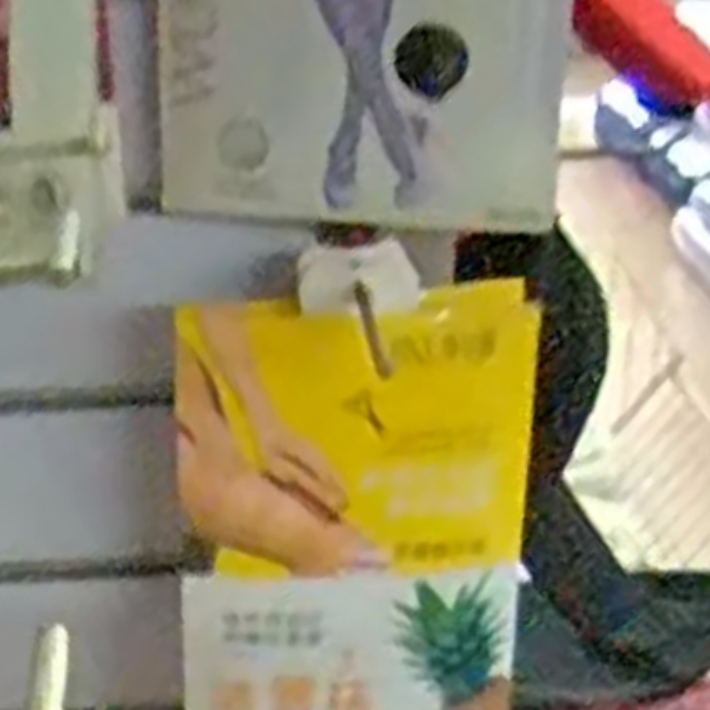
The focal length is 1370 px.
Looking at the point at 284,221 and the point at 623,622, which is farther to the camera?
the point at 623,622

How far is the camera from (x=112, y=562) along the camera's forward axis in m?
0.705

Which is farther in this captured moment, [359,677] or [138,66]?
[359,677]

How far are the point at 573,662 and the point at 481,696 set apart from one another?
511 millimetres

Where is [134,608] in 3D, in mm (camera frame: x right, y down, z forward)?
(-115, 133, 713)

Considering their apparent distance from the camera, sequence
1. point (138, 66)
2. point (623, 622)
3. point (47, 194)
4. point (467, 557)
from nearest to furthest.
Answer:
point (47, 194) → point (138, 66) → point (467, 557) → point (623, 622)

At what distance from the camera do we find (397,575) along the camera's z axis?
2.166 ft

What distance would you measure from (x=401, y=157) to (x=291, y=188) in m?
0.052

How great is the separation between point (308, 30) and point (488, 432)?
7.93 inches

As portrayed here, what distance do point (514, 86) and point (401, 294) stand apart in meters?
0.101

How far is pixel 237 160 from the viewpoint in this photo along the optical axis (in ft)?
1.994

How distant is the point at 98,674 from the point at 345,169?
0.318 m

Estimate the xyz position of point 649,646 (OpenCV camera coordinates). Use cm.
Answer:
(25.2, 25.2, 123.5)

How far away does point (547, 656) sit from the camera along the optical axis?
3.902ft

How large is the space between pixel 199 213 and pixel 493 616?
0.803 ft

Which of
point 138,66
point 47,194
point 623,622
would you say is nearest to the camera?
point 47,194

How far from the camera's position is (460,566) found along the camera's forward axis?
2.183 feet

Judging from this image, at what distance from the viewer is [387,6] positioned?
1.837 feet

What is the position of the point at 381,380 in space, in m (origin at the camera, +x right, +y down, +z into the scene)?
(0.011, 0.011, 0.615)

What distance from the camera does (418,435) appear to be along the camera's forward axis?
0.634 meters

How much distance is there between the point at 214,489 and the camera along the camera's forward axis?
2.108ft

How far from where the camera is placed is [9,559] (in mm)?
714

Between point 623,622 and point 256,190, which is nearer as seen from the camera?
point 256,190
